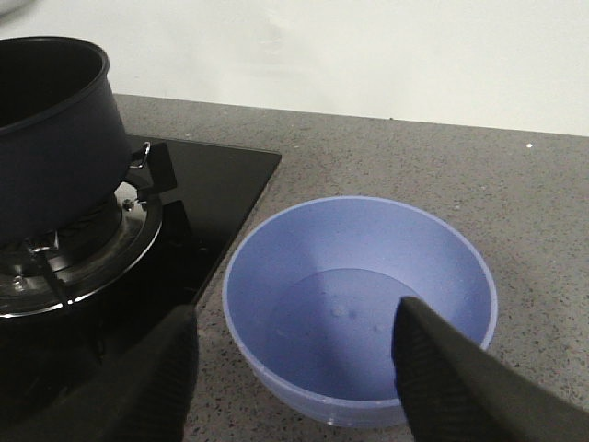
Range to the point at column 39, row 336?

Approx. 12.4in

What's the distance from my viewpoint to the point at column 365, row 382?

Approx. 10.6in

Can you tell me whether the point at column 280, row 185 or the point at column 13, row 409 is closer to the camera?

The point at column 13, row 409

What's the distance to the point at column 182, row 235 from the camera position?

Approx. 15.2in

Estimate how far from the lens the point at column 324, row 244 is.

Approx. 12.7in

